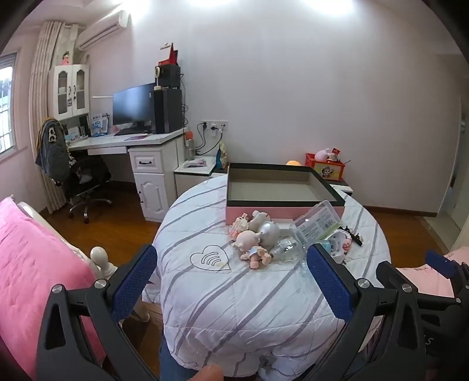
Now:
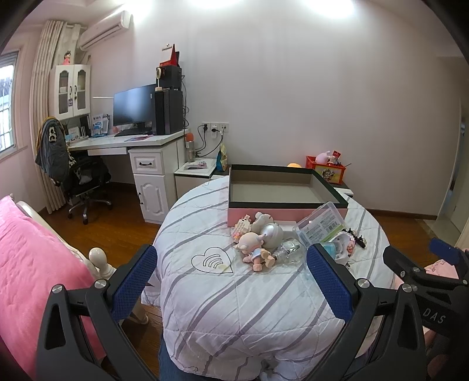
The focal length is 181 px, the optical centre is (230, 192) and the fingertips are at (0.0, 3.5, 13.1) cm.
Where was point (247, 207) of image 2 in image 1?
[245, 206]
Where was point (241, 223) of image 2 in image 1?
[239, 221]
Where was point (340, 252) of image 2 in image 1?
[336, 249]
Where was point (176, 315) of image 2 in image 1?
[175, 312]
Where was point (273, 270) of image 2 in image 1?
[270, 267]
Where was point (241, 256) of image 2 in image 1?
[238, 254]
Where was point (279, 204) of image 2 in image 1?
[277, 202]
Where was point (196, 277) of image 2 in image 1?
[195, 275]
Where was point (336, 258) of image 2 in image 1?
[333, 257]
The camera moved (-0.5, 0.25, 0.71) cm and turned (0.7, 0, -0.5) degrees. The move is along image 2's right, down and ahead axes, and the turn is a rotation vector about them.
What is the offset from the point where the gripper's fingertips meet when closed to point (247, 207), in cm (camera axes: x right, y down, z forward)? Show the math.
Same point in image 1: (245, 206)
Lens distortion: small
Without the rotation = (245, 206) rotated by (-0.7, 0, 0.5) degrees = (245, 208)
Parallax in x = 245 - 247 = -2 px, too small to triangulate
Depth ~ 36.1 cm
Right of the camera = (x - centre x) * depth / focal length = (247 - 230) * 36.1 / 181 = 3.4 cm
Down from the camera = (y - centre y) * depth / focal length = (207 - 192) * 36.1 / 181 = 3.0 cm
From the fingertips = (right, down, depth) - fingertips = (3.4, 3.0, 36.1) - (0.0, 3.5, 13.1) = (3.4, -0.5, 23.0) cm
If I closed now, would that point be between the fingertips? no
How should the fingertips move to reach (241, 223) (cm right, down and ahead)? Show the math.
Same point in image 1: (239, 221)
Lens distortion: small
Without the rotation = (239, 221) rotated by (-0.7, 0, 0.5) degrees = (239, 223)
Parallax in x = 239 - 241 = -2 px, too small to triangulate
Depth ~ 33.0 cm
Right of the camera = (x - centre x) * depth / focal length = (241 - 230) * 33.0 / 181 = 2.0 cm
Down from the camera = (y - centre y) * depth / focal length = (223 - 192) * 33.0 / 181 = 5.7 cm
From the fingertips = (right, down, depth) - fingertips = (2.0, 5.7, 33.0) - (0.0, 3.5, 13.1) = (2.0, 2.2, 19.9) cm
If I closed now, would that point be between the fingertips? no
